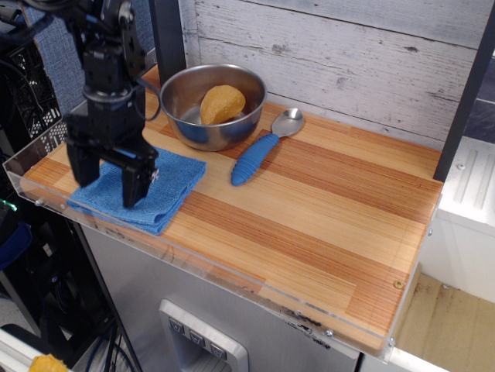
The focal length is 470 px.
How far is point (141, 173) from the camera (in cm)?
41.9
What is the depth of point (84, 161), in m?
0.449
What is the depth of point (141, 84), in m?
0.413
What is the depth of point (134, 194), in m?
0.427
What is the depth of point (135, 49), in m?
0.380
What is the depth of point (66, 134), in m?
0.444
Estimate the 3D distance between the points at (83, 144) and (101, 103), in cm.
7.1
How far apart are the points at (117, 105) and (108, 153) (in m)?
0.054
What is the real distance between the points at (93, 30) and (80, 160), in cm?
13.7
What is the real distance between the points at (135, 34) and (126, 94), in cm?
4.9
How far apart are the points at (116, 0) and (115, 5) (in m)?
0.003
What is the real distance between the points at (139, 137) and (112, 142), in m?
0.026
